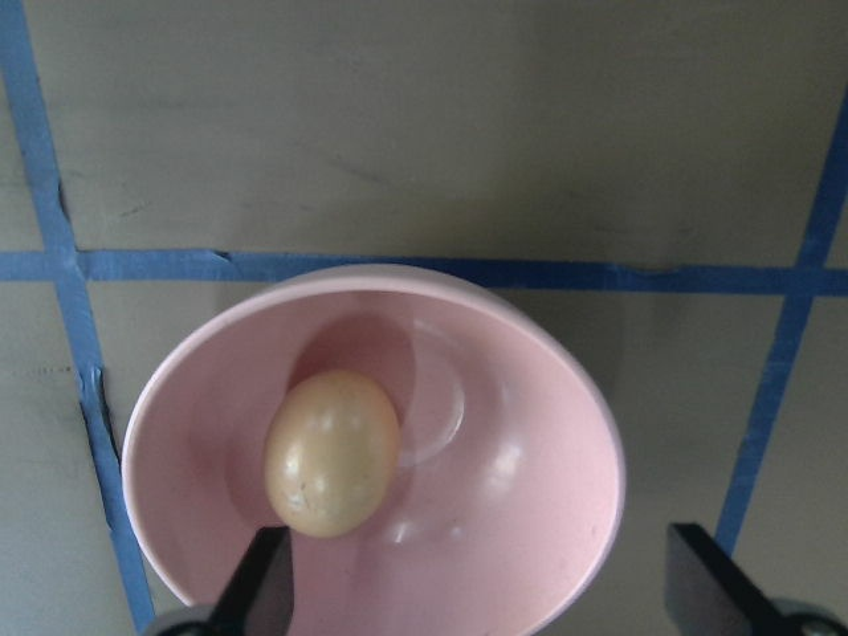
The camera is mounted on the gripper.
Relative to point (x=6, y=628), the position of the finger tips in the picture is higher.
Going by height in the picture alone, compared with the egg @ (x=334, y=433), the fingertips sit lower.
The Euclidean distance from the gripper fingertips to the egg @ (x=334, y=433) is 5.3 cm.
